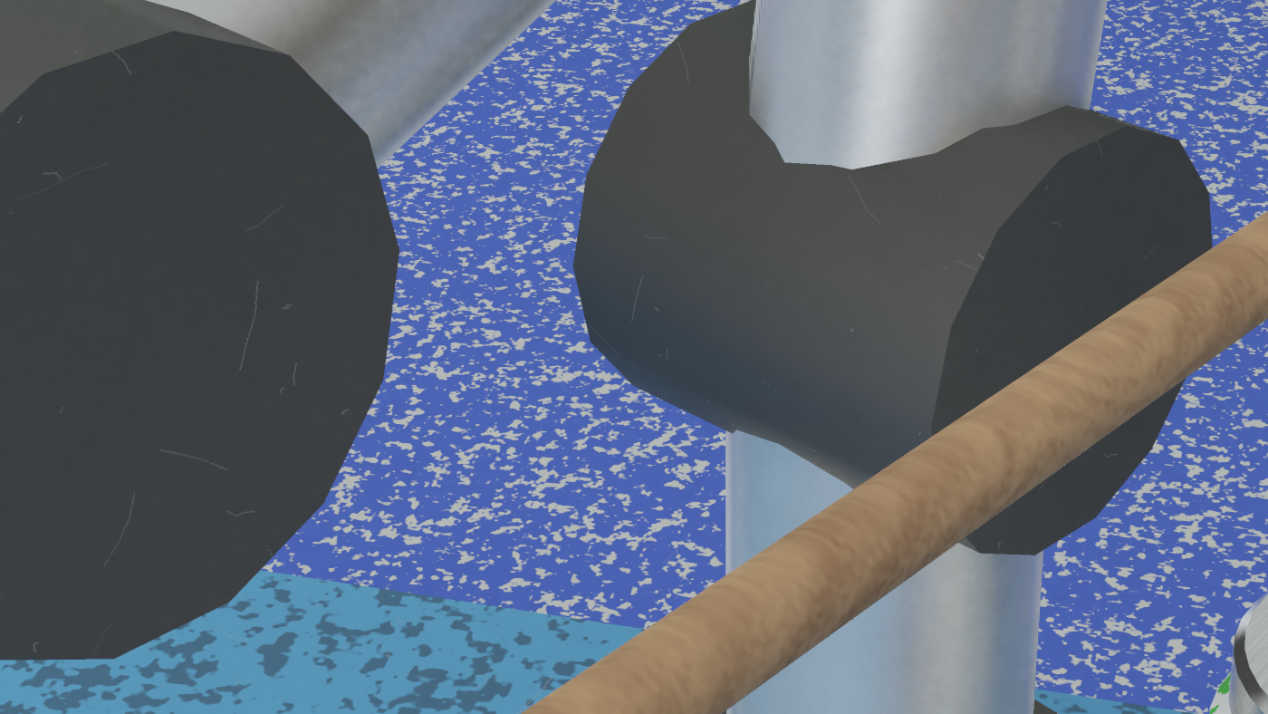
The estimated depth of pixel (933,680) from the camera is 616 millimetres.
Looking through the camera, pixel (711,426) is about 2329 millimetres away.
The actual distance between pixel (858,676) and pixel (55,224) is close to 287 millimetres.
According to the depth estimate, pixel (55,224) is 373 millimetres from the camera.
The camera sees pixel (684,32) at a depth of 608 millimetres.
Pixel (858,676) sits 615 millimetres from the camera.
